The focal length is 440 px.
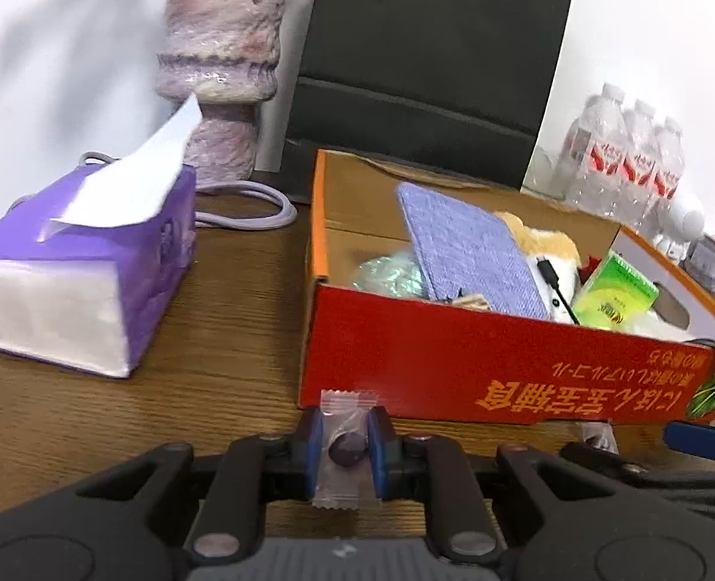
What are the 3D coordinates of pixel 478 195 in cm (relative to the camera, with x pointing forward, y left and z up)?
(38.9, -11.3, 8.9)

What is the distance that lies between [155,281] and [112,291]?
49 mm

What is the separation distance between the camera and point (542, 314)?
0.261 m

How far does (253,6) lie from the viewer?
0.349m

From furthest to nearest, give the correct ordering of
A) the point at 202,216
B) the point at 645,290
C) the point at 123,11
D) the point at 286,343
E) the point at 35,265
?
the point at 123,11, the point at 202,216, the point at 645,290, the point at 286,343, the point at 35,265

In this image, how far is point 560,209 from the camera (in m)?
0.398

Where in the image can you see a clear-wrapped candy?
(347,447)

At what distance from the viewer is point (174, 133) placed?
0.223 metres

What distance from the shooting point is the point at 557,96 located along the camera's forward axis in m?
0.509

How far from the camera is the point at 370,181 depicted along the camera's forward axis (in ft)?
1.236

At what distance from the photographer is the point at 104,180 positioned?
197mm

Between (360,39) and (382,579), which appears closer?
(382,579)

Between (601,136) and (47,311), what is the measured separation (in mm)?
603

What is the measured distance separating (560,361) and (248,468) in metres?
0.165

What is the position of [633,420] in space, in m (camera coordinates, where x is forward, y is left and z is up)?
(0.233, -0.180, -0.082)

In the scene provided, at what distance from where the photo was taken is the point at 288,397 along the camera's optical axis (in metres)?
0.212

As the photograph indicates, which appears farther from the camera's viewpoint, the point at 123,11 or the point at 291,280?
the point at 123,11

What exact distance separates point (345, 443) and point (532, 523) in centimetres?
6.8
